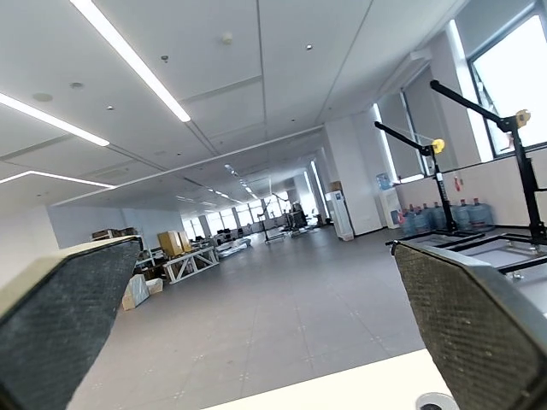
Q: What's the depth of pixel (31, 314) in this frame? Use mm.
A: Around 52 millimetres.
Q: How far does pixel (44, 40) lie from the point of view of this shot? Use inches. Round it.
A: Around 75 inches.
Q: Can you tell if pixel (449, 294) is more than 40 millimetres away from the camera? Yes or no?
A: Yes.
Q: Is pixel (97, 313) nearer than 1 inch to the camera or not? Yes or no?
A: No.
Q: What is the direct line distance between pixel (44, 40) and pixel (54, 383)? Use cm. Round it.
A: Around 285 centimetres.
